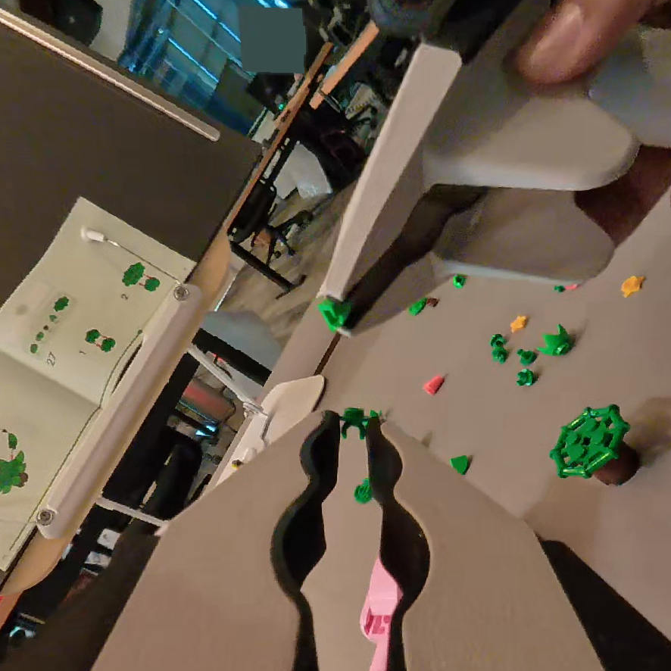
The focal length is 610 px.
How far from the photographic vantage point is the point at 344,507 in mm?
371

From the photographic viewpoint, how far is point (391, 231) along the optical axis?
0.165 m

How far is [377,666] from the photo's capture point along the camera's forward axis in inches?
7.08

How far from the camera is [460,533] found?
0.092m

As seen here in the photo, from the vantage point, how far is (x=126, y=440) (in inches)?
18.24

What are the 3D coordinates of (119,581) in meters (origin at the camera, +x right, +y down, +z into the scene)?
(-0.031, 0.036, 0.083)

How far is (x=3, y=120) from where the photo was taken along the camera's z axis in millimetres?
531

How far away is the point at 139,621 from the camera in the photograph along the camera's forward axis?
75mm

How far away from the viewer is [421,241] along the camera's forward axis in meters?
0.188

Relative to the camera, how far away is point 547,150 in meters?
0.158
